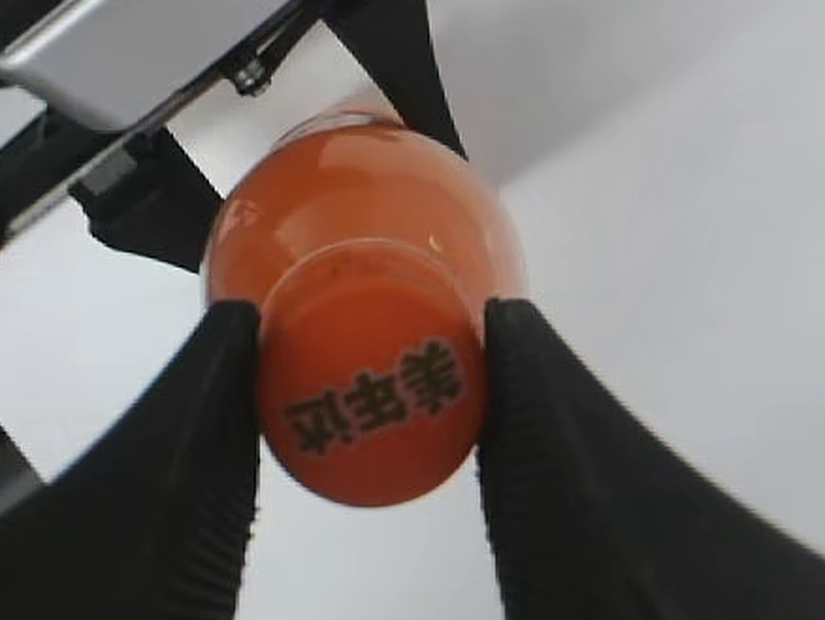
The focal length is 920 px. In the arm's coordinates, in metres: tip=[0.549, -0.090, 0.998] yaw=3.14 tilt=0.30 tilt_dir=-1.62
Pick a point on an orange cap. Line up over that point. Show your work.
Orange cap: pixel (370, 404)
Spot straight below the gripper: (373, 374)
Gap right in the picture ~ -0.001 m
Gap up in the picture ~ 0.000 m
Picture right, in the arm's axes = (cos(yaw), sin(yaw)) = (cos(3.14), sin(3.14)) = (-1.000, 0.002)
Picture up, in the arm's axes = (-sin(yaw), cos(yaw)) = (-0.002, -1.000)
Move = gap right * picture right + gap up * picture up = -0.001 * (-1.000, 0.002) + 0.000 * (-0.002, -1.000) = (0.001, 0.000) m
New position = tip + move = (0.549, -0.090) + (0.001, 0.000) = (0.550, -0.090) m
Distance to move = sqrt(0.001**2 + 0.000**2) = 0.001 m
Already lined up (within 0.02 m)? 0.001 < 0.02, so yes
